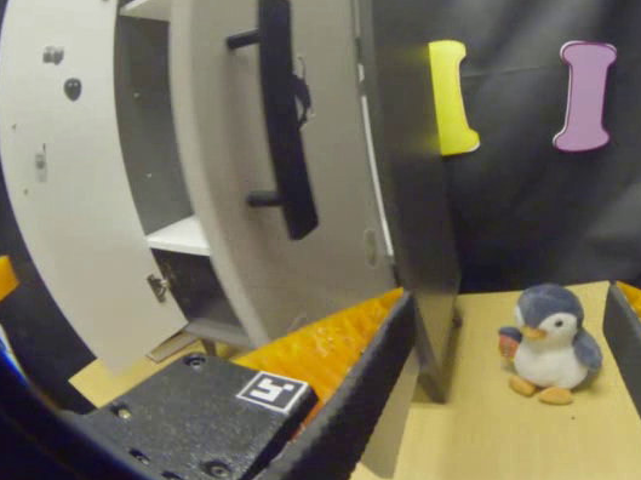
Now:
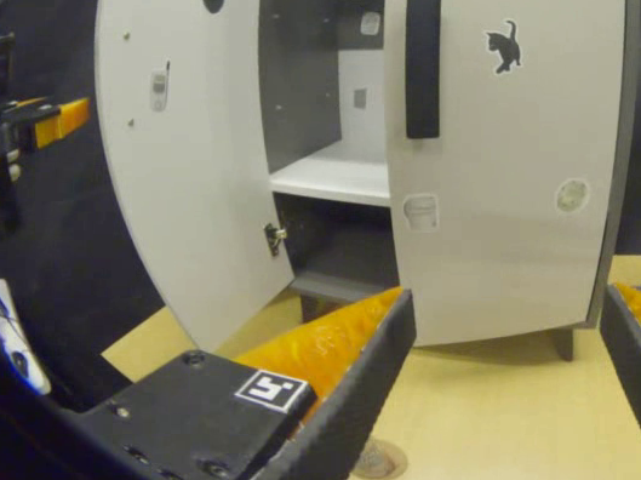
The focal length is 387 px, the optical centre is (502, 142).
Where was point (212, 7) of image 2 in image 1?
[72, 96]
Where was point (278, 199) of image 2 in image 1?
[156, 254]
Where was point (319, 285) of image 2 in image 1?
[210, 330]
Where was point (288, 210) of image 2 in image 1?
[171, 264]
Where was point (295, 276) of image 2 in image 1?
[188, 322]
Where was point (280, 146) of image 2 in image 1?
[159, 208]
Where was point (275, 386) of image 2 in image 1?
on the gripper
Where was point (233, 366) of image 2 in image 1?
on the gripper
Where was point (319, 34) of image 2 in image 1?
hidden
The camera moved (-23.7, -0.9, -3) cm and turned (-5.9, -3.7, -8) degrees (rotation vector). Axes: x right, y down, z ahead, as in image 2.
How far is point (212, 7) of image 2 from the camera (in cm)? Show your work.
In image 1: (72, 96)
Lens distortion: too large to triangulate
Depth by eye ≈ 33.3 cm
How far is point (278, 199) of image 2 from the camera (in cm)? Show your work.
In image 1: (156, 254)
Lens distortion: too large to triangulate
Depth by eye ≈ 52.0 cm
